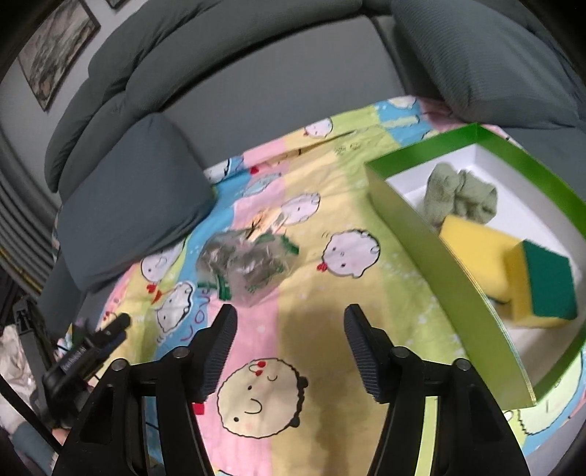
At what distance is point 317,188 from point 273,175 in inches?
6.93

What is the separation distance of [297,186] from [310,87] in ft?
0.932

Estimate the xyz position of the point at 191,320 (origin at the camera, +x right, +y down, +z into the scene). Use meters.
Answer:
(-0.152, 0.107, 0.310)

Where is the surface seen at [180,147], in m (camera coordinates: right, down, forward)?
(-0.275, -0.258, 0.471)

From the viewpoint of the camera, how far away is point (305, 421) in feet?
0.518

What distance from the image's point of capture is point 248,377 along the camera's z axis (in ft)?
0.688

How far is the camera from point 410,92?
420 millimetres

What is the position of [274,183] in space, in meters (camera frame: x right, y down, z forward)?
(-0.034, -0.136, 0.447)

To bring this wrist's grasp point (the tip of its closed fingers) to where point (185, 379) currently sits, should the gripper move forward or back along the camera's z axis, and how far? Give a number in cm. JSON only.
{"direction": "back", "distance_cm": 6.7}

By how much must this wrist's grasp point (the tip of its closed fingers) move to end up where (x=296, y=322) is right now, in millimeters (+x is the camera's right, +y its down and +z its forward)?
(5, 40, 101)

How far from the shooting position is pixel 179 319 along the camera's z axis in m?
0.325

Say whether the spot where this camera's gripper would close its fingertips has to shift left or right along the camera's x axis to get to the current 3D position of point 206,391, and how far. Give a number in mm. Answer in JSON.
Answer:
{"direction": "left", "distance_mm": 32}

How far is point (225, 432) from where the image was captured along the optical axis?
0.560 ft

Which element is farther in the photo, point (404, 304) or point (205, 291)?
point (205, 291)

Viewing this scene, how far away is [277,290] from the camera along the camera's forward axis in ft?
0.887

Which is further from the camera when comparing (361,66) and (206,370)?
(361,66)

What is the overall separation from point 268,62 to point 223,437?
70.8cm

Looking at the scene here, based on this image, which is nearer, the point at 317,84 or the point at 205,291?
the point at 205,291

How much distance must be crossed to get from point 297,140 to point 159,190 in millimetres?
349

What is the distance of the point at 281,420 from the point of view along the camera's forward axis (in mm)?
165

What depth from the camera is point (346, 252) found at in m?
0.258

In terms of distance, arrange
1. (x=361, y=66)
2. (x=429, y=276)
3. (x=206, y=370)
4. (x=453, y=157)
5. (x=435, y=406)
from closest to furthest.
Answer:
(x=206, y=370), (x=435, y=406), (x=429, y=276), (x=453, y=157), (x=361, y=66)

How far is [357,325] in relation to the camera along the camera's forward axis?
0.093 metres

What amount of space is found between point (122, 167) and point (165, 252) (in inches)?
10.23

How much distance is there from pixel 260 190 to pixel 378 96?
1.273 feet

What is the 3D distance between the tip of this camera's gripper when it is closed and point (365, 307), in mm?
106

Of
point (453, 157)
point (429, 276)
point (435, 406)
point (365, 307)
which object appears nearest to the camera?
point (435, 406)
